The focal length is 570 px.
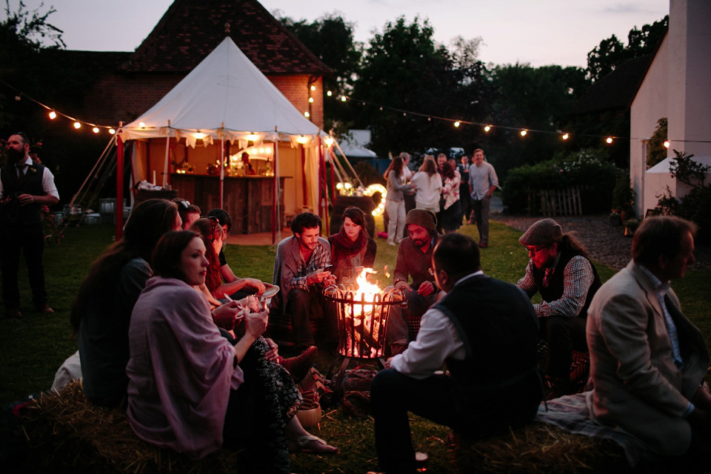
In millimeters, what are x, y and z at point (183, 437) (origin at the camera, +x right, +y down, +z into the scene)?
(-765, 890, 2518)

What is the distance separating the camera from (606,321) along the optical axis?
2613 mm

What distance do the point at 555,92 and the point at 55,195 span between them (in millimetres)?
51480

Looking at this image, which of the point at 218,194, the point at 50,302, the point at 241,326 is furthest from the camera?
the point at 218,194

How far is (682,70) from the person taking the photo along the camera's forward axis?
39.0ft

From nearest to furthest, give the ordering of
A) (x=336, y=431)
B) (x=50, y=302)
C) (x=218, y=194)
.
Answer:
1. (x=336, y=431)
2. (x=50, y=302)
3. (x=218, y=194)

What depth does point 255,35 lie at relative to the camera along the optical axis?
19.9 m

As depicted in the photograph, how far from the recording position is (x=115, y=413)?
2809 mm

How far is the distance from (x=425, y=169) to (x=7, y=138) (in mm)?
13699

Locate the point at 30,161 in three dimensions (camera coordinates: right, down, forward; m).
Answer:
(-3.52, -0.82, 6.14)

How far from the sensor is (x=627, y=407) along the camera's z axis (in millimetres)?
2670

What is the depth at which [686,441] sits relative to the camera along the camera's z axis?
8.49 feet

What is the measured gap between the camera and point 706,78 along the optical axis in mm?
11672

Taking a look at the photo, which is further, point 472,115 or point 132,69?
point 472,115

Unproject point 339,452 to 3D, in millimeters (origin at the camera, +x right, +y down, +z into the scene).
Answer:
(-97, 1317, 3455)

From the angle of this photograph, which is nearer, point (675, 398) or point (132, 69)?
point (675, 398)

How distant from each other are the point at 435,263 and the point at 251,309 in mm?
1242

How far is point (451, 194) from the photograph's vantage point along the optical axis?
11070mm

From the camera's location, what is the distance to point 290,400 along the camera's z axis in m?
3.07

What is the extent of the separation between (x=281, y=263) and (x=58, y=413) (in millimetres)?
2391

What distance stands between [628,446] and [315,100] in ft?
60.2

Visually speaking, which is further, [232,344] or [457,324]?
[232,344]

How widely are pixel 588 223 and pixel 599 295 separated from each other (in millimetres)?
14951
